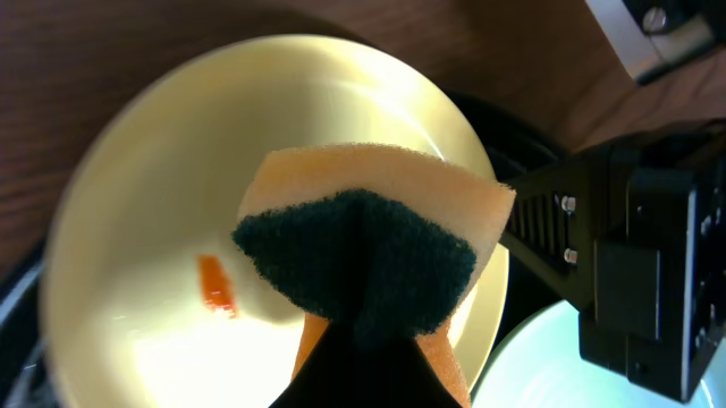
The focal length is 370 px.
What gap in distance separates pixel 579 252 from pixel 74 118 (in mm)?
207

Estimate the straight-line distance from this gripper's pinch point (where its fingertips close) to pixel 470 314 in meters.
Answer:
0.109

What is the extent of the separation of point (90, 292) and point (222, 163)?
0.231ft

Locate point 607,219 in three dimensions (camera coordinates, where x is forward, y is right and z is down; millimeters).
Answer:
(126, 83, 5)

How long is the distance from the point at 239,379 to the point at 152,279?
0.187 ft

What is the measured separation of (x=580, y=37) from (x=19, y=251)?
325 mm

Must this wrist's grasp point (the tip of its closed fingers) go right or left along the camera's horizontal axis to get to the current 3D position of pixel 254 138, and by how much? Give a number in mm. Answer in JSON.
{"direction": "left", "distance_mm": 48}

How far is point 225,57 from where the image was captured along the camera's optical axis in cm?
15.1

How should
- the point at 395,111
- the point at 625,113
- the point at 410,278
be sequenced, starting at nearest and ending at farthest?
the point at 410,278, the point at 395,111, the point at 625,113

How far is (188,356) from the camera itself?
0.509 ft

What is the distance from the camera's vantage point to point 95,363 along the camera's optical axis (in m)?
0.138

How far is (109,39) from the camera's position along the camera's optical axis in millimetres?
156

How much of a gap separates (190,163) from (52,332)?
77mm

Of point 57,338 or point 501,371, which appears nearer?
point 57,338

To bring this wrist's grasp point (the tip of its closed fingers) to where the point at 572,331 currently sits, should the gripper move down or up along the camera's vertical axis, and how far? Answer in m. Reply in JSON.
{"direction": "down", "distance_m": 0.039}

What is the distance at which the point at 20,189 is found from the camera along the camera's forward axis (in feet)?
0.468

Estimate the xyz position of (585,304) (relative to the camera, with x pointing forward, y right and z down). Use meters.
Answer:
(0.136, 0.082, 0.037)

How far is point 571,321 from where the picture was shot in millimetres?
208

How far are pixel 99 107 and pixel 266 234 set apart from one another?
130 mm

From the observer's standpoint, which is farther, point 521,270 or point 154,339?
point 521,270

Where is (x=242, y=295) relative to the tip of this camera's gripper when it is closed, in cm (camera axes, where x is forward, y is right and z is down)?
(6.6, -5.3, 0.6)

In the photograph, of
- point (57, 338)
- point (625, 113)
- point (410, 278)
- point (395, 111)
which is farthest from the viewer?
point (625, 113)

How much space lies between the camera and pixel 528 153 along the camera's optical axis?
212mm

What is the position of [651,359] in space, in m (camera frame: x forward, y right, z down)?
(0.116, 0.091, 0.050)

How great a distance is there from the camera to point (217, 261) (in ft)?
0.526

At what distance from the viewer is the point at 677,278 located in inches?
4.24

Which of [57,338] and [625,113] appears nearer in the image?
[57,338]
